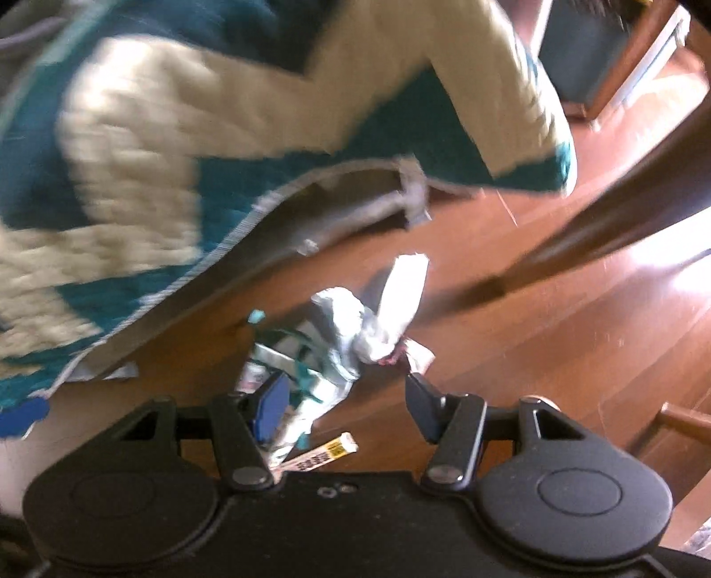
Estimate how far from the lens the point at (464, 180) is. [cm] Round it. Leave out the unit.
26
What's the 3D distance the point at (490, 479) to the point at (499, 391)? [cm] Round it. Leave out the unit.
38
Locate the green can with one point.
Not in the image
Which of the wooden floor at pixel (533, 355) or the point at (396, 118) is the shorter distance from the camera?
point at (396, 118)
